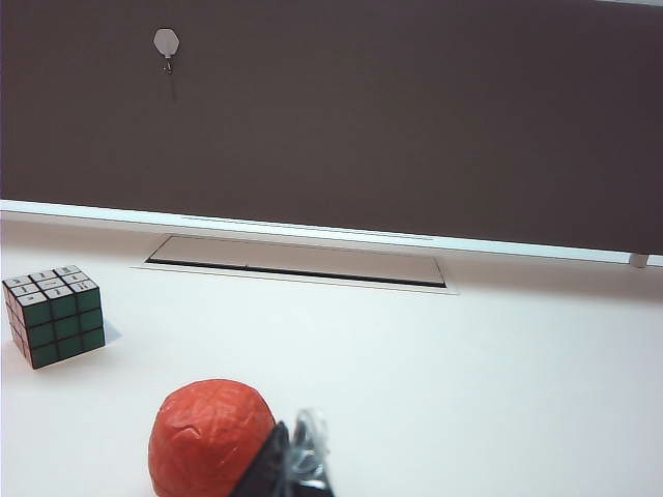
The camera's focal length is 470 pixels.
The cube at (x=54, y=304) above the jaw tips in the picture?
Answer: Yes.
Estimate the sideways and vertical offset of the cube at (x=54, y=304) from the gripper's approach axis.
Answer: Left: 21.9 cm and down: 15.2 cm.
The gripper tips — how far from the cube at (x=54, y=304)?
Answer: Around 35.0 cm.
